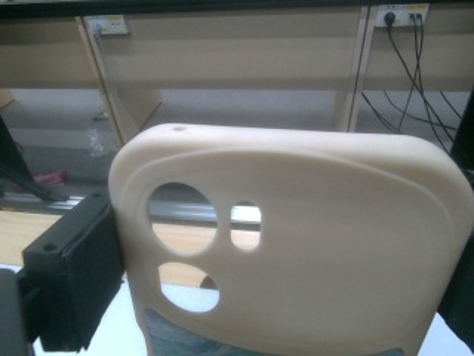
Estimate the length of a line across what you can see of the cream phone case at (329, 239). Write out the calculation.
Real size ≈ 8.1 cm
Edges: (120, 239), (467, 239)
Size in pixels = 467 - 120 = 347 px
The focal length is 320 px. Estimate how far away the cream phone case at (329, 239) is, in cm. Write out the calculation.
Depth = focal length × real size / size in pixels = 320 × 8.1 / 347 = 7.5 cm
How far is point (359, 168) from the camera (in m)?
0.064
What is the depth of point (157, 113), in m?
2.076
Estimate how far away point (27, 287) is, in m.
0.066
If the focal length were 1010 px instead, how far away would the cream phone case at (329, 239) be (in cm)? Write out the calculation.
Depth = focal length × real size / size in pixels = 1010 × 8.1 / 347 = 23.6 cm
